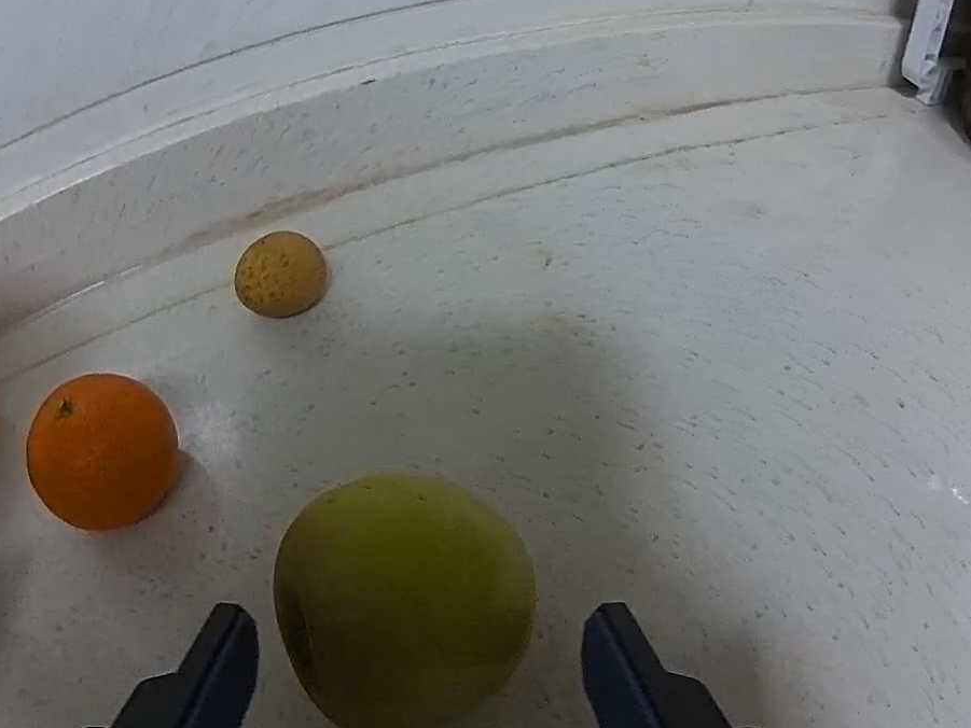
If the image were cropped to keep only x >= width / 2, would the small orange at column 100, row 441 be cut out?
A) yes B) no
A)
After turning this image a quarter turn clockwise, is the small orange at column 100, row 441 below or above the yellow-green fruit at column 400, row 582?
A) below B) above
B)
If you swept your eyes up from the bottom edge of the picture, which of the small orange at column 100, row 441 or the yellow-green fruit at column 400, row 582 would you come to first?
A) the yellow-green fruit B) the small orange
A)
